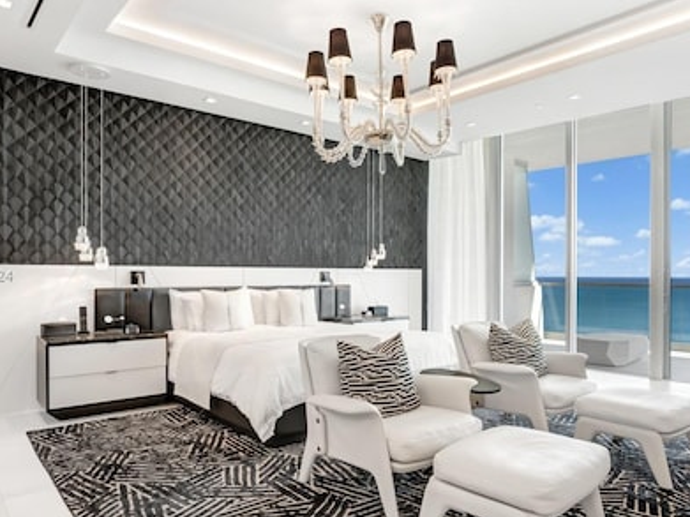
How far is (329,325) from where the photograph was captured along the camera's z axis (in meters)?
5.84

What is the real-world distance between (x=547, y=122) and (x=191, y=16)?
13.7ft

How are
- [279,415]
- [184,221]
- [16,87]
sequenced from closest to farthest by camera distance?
[279,415] < [16,87] < [184,221]

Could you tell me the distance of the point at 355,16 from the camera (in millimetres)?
4209

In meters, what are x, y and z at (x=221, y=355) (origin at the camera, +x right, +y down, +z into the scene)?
(-0.98, 0.78, 4.27)

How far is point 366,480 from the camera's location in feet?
10.2

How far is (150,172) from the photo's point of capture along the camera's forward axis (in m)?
5.43

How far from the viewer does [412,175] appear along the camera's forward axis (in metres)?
8.12

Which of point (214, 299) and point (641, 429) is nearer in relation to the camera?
point (641, 429)

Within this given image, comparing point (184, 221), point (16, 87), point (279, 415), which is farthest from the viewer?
point (184, 221)

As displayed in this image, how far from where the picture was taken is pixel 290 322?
578 centimetres

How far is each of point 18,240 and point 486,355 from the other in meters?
4.07

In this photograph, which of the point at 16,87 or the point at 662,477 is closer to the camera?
the point at 662,477

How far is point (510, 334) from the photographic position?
163 inches

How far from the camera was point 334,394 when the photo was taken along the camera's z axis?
10.3ft

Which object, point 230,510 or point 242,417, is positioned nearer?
point 230,510

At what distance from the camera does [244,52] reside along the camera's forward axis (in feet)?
16.2

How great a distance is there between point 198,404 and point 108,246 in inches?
72.2

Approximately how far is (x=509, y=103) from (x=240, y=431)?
13.8 ft

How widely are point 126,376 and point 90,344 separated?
1.37 feet

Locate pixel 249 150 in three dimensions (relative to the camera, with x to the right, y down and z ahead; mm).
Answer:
(-1085, -1219, 6186)

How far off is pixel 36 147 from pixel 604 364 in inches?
269

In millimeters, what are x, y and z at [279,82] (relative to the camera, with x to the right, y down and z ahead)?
(-651, -1755, 5441)
